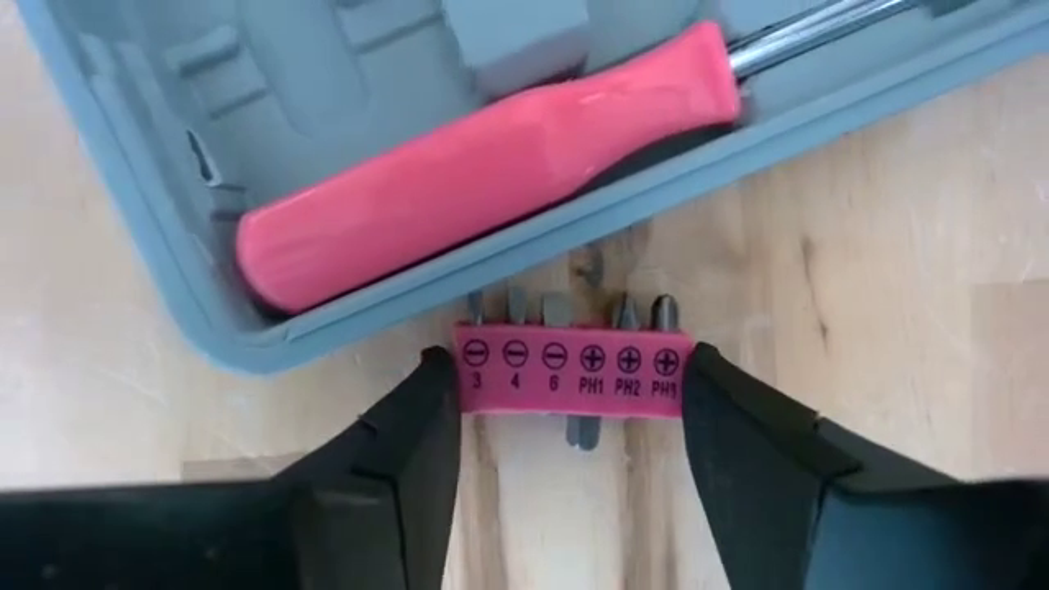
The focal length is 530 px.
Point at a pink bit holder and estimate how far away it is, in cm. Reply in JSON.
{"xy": [536, 369], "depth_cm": 10.9}
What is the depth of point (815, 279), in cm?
11.3
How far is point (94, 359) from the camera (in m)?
0.110
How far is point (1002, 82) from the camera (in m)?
0.112
